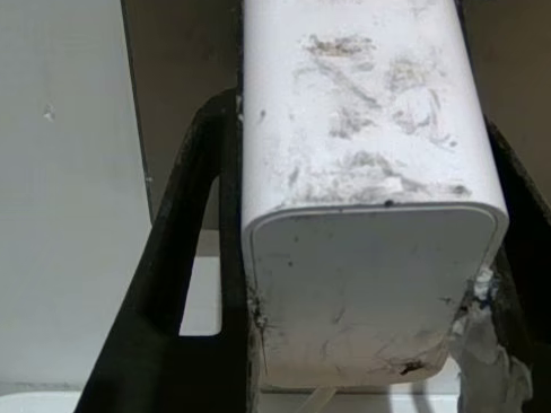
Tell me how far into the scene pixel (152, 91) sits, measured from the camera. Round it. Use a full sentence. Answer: The camera sees pixel (152, 91) at a depth of 6 in.
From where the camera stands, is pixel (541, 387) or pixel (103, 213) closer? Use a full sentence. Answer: Of pixel (541, 387) and pixel (103, 213), the one in front from the camera's view is pixel (541, 387).
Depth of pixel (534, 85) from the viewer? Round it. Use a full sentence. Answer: From where the picture was taken, pixel (534, 85) is about 5 in away.
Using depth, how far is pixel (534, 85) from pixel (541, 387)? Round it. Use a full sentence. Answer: The actual distance between pixel (534, 85) and pixel (541, 387) is close to 3 in.
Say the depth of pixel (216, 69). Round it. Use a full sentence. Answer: The distance between the lens and pixel (216, 69) is 5 in.
